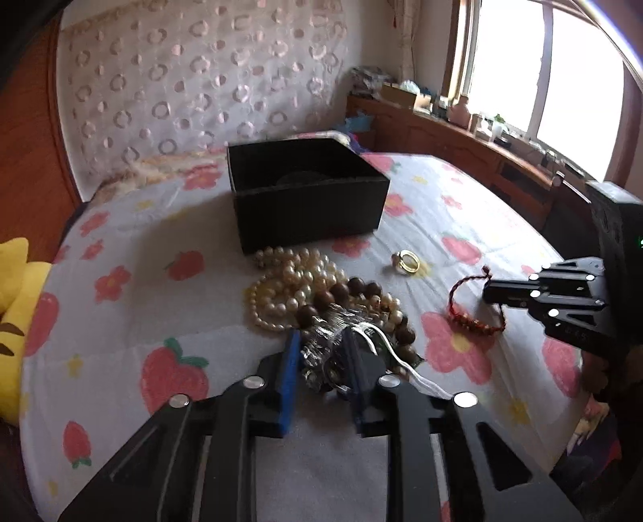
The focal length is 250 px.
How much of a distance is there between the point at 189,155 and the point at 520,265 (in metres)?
1.41

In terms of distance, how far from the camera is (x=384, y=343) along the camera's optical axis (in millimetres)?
133

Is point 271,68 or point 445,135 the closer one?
point 445,135

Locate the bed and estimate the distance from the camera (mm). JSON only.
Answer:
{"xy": [121, 225], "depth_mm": 219}

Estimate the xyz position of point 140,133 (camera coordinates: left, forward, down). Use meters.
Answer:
(1.383, 1.283, -1.065)

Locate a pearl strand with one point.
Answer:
(281, 293)

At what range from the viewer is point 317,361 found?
4.68 inches

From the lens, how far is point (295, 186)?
16.8cm

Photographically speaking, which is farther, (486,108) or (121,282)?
(486,108)

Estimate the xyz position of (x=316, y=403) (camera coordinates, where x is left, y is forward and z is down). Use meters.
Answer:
(0.003, 0.123, 0.071)

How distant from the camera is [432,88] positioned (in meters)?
1.46

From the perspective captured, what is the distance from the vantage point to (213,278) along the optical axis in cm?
17.9

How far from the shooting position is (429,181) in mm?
347

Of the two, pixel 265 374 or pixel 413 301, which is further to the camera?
pixel 413 301

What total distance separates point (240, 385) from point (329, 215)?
6.13 inches

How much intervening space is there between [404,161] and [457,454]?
0.45 m

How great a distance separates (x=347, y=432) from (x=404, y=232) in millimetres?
192

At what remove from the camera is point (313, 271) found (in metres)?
0.17

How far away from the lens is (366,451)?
0.340 feet
